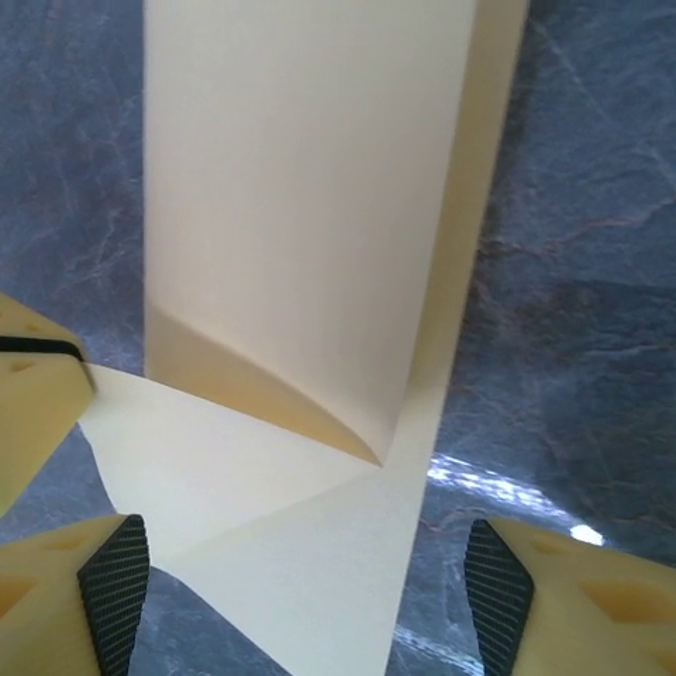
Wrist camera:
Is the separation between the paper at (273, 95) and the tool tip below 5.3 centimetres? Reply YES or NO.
NO.
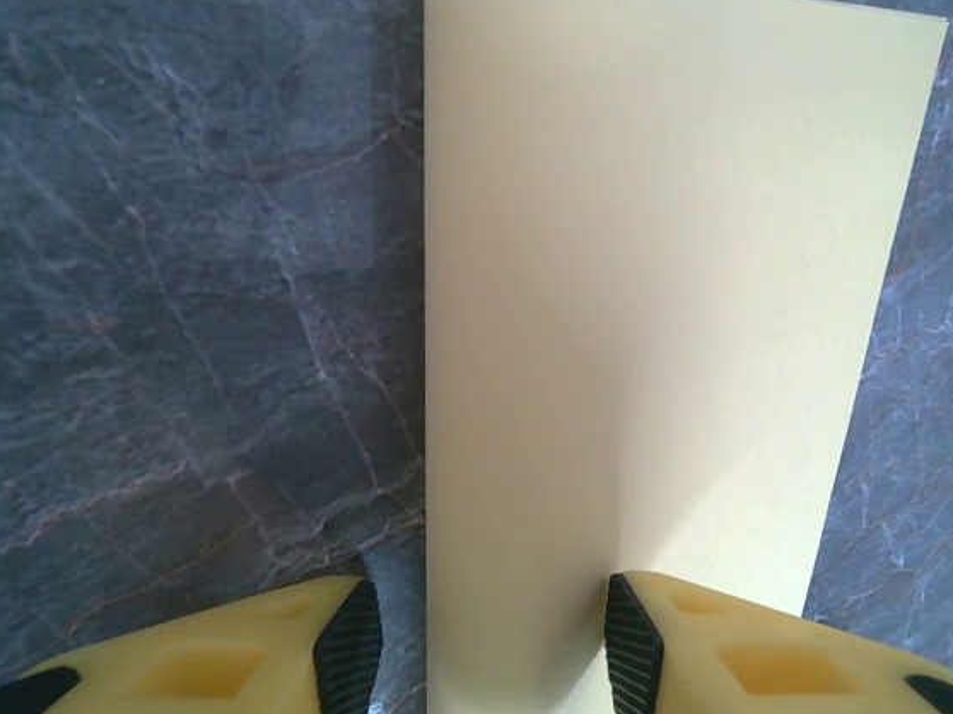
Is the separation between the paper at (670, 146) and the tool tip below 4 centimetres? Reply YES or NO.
NO.
